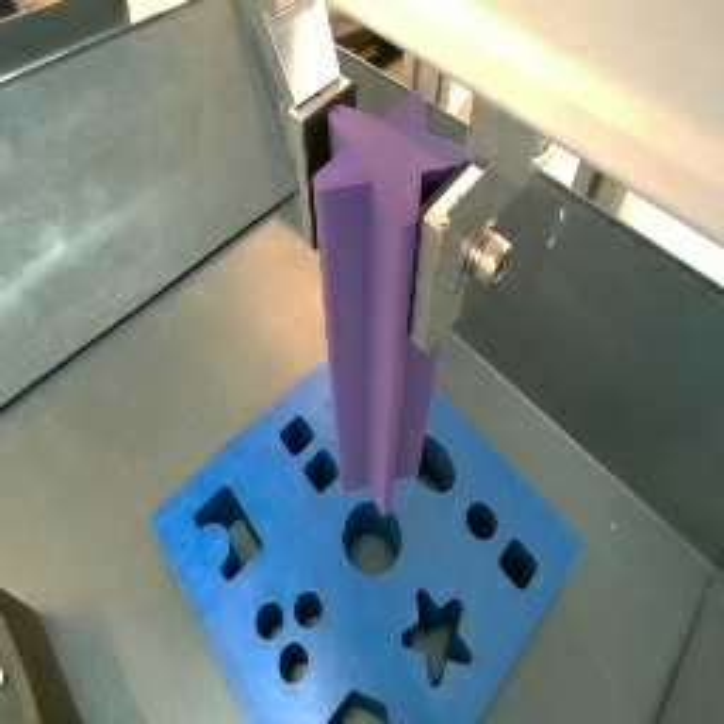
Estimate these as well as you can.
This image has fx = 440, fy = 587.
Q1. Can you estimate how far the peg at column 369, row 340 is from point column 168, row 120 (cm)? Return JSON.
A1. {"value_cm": 46.6}

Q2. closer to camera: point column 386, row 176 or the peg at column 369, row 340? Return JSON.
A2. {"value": "point column 386, row 176"}

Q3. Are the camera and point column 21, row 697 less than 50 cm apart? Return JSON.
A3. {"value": true}

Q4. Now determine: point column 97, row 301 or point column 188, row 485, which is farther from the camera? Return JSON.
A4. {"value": "point column 97, row 301"}

